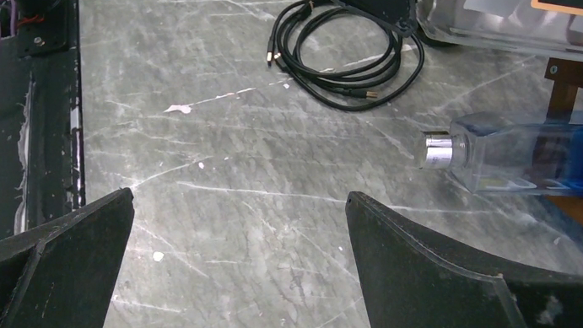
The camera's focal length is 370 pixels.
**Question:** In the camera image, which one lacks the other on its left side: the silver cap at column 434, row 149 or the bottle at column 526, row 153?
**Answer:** The silver cap

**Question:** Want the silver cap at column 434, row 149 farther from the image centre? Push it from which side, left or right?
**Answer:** Left

